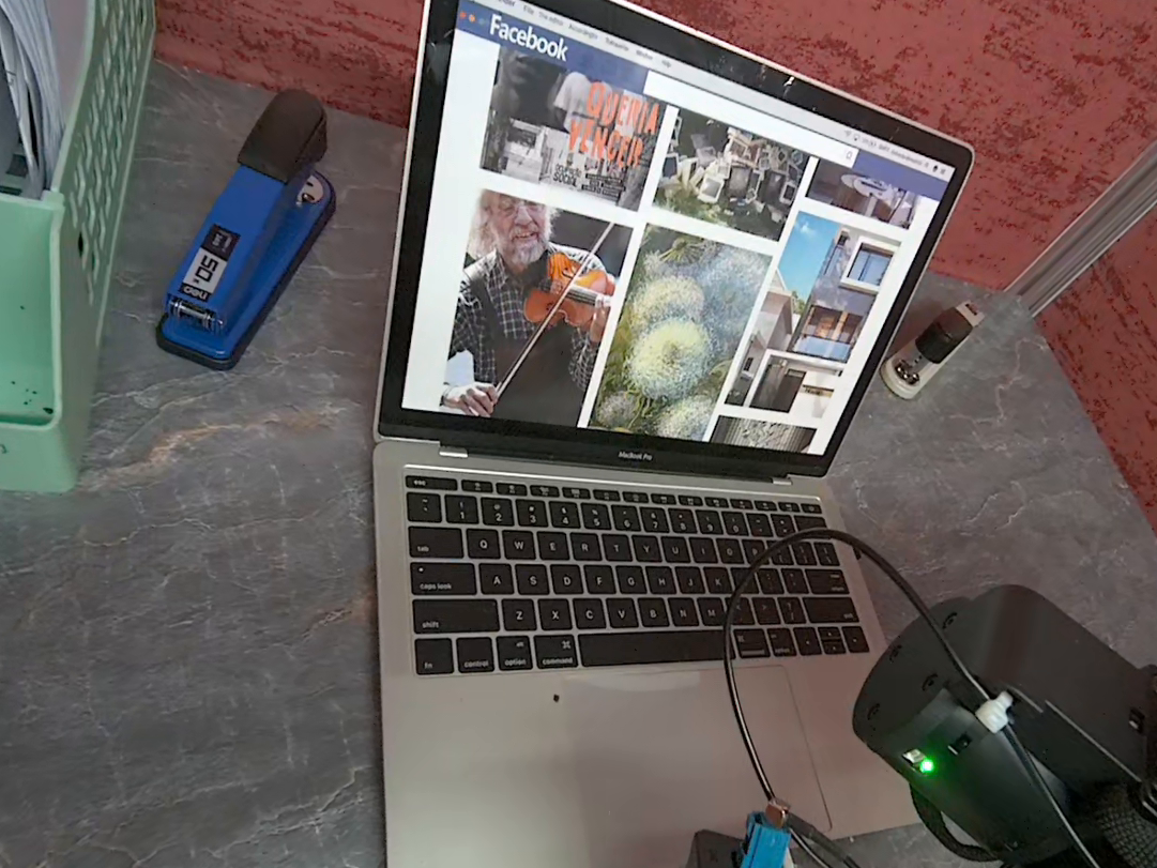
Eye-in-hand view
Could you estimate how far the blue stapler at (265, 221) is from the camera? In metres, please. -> It's 0.364m away.
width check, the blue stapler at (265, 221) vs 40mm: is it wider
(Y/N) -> Y
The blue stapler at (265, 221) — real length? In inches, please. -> It's about 5.9in long.
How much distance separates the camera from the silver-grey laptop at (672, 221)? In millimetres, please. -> About 364mm from the camera.
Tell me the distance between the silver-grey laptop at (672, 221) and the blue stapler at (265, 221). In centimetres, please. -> ~20.5cm
